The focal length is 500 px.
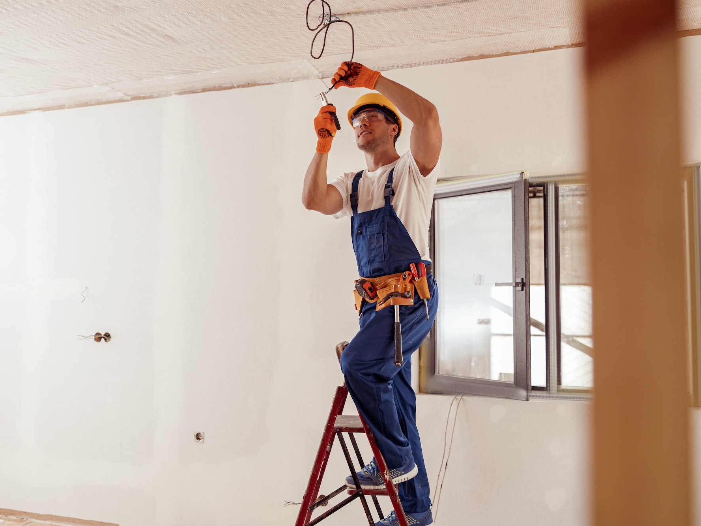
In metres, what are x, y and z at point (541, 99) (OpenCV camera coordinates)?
(0.89, -0.76, 2.35)

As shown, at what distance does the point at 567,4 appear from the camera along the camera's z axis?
2.06 m

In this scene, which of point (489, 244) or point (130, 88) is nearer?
point (489, 244)

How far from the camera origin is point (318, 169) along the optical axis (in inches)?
71.7

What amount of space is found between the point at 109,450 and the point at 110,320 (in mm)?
734

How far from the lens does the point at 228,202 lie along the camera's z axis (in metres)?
2.78

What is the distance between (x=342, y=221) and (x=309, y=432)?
1.08 metres

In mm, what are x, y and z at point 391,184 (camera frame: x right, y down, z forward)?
(146, -280, 1796)

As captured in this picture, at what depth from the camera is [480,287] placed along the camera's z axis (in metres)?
2.45

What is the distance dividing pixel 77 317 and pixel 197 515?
1.34m

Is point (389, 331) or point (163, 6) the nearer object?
point (389, 331)

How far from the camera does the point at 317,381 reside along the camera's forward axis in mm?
2559

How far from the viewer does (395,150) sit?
6.49ft

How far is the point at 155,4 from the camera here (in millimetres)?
2145

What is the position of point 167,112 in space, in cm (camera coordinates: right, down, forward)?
(-107, -88, 295)

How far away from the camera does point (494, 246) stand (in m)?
2.41

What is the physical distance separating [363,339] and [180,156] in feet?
6.02

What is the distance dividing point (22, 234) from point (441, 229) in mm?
2583

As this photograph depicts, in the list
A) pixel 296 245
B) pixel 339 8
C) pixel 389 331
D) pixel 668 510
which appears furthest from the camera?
pixel 296 245

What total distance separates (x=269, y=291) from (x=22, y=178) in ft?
6.08

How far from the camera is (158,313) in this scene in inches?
112

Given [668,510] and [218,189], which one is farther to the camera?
[218,189]

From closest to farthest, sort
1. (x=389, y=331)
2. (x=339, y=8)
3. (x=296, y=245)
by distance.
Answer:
(x=389, y=331)
(x=339, y=8)
(x=296, y=245)
